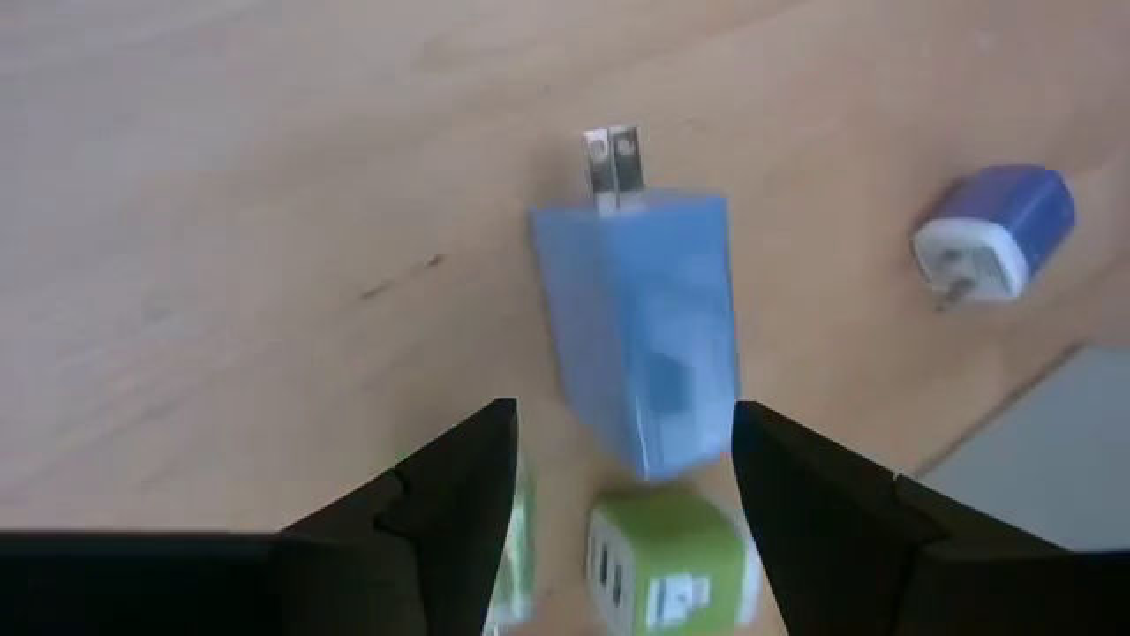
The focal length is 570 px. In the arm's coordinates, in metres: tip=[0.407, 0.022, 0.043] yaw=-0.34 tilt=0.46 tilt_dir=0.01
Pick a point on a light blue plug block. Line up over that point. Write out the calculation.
Light blue plug block: pixel (640, 347)
Spot straight below the gripper: (530, 362)
Offset right in the picture: about 0.008 m
Offset up in the picture: about 0.012 m
Picture right, in the arm's axes = (cos(yaw), sin(yaw)) = (cos(-0.34), sin(-0.34)) = (0.943, -0.333)
Picture up, in the arm's axes = (-sin(yaw), cos(yaw)) = (0.333, 0.943)
Move = offset right * picture right + offset up * picture up = 0.008 * (0.943, -0.333) + 0.012 * (0.333, 0.943) = (0.012, 0.009) m
Target = tip + move = (0.407, 0.022) + (0.012, 0.009) = (0.419, 0.031) m
Length of the move = sqrt(0.012^2 + 0.009^2) = 0.015 m
Lined up before the move (within 0.02 m)? 0.015 < 0.02, so yes
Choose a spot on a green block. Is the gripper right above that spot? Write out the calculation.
Green block: pixel (671, 560)
Spot straight below the gripper: (530, 362)
Offset right in the picture: about 0.031 m
Offset up in the picture: about -0.054 m
Picture right, in the arm's axes = (cos(yaw), sin(yaw)) = (cos(-0.34), sin(-0.34)) = (0.943, -0.333)
Picture up, in the arm's axes = (-sin(yaw), cos(yaw)) = (0.333, 0.943)
Move = offset right * picture right + offset up * picture up = 0.031 * (0.943, -0.333) + (-0.054) * (0.333, 0.943) = (0.011, -0.061) m
Target = tip + move = (0.407, 0.022) + (0.011, -0.061) = (0.418, -0.039) m
Length of the move = sqrt(0.011^2 + (-0.061)^2) = 0.062 m
Lined up (within 0.02 m)? 0.062 >= 0.02, so no
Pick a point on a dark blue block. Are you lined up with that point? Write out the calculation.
Dark blue block: pixel (993, 227)
Spot straight below the gripper: (530, 362)
Offset right in the picture: about 0.138 m
Offset up in the picture: about 0.035 m
Picture right, in the arm's axes = (cos(yaw), sin(yaw)) = (cos(-0.34), sin(-0.34)) = (0.943, -0.333)
Picture up, in the arm's axes = (-sin(yaw), cos(yaw)) = (0.333, 0.943)
Move = offset right * picture right + offset up * picture up = 0.138 * (0.943, -0.333) + 0.035 * (0.333, 0.943) = (0.142, -0.013) m
Target = tip + move = (0.407, 0.022) + (0.142, -0.013) = (0.549, 0.009) m
Length of the move = sqrt(0.142^2 + (-0.013)^2) = 0.143 m
Lined up (within 0.02 m)? 0.143 >= 0.02, so no
